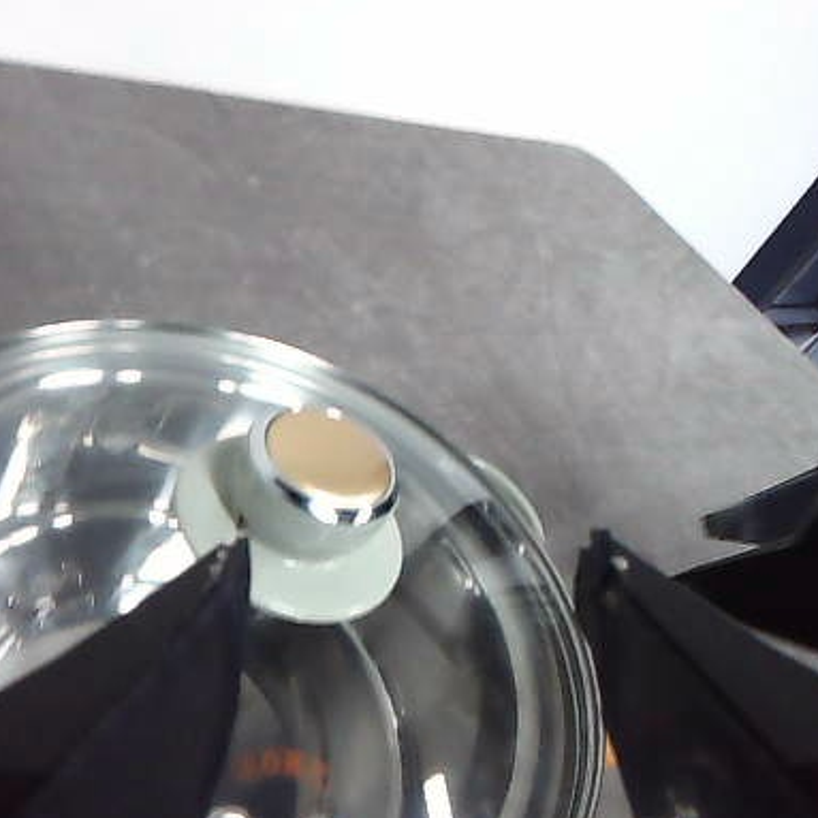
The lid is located 24.8 centimetres from the end effector's fingertips.
